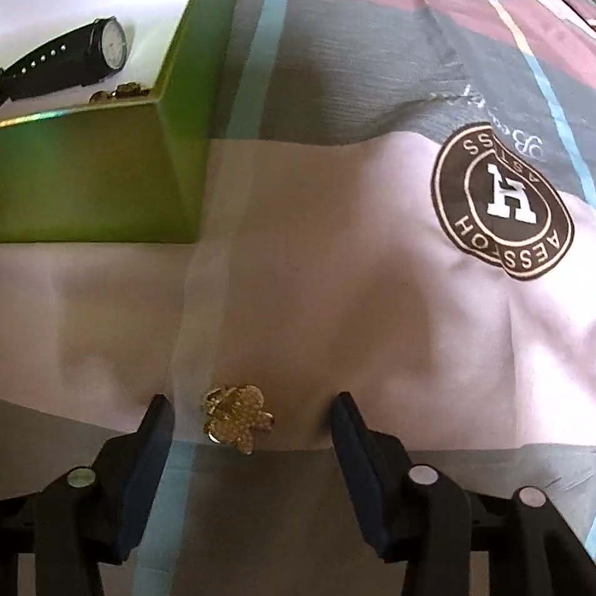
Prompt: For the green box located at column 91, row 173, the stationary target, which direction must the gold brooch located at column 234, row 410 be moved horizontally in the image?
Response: Left.

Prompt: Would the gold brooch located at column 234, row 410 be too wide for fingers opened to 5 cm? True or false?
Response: False.

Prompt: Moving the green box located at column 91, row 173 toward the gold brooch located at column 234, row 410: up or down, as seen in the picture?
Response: Down.

